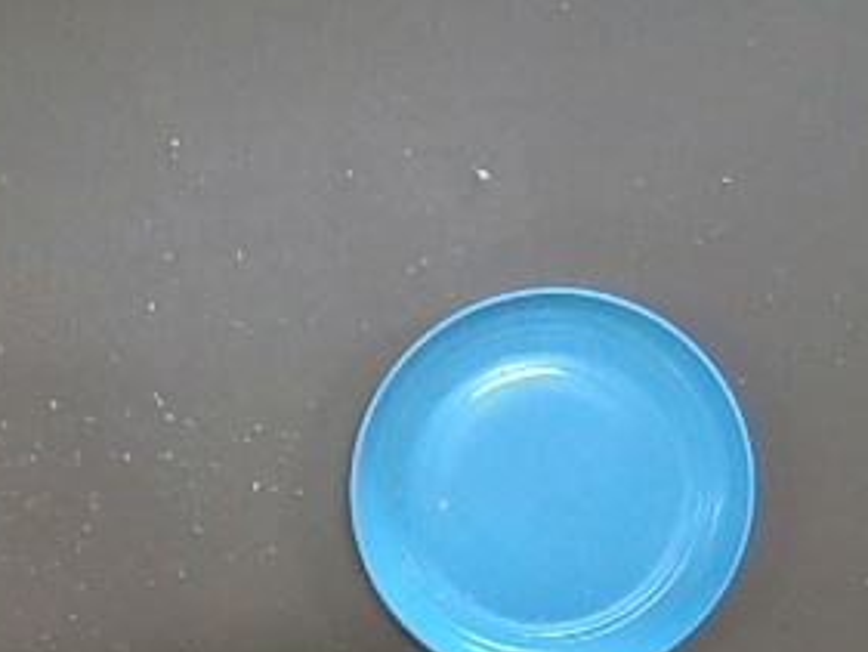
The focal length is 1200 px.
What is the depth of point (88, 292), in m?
0.606
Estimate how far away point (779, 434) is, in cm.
60.8
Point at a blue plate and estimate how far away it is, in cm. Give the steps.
Position in the image: (554, 471)
Opposite edges: (350, 488), (752, 488)
Size in the image = 752 - 350 = 402 px
Real size ~ 19.7 cm
Distance = focal length * real size / size in the image = 1200 * 19.7 / 402 = 58.8 cm
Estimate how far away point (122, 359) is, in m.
0.609
